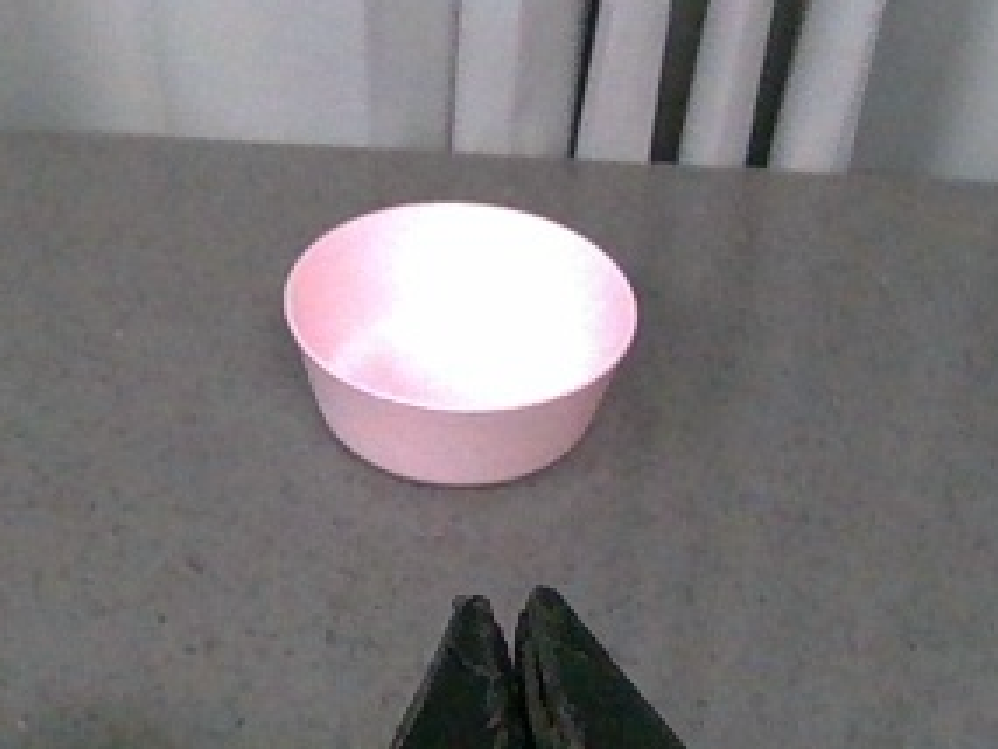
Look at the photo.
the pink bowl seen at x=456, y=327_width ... 11.3 centimetres
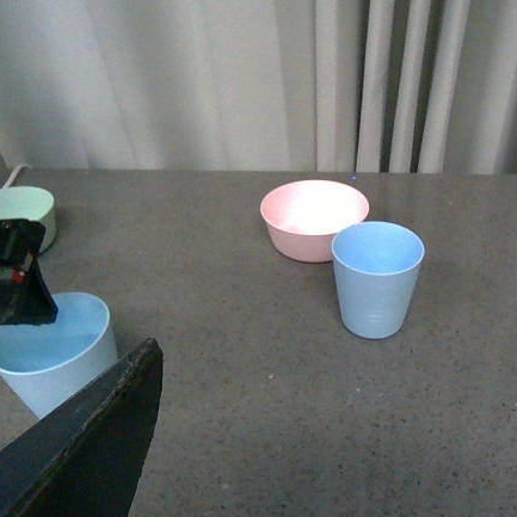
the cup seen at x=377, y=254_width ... 6.6 centimetres
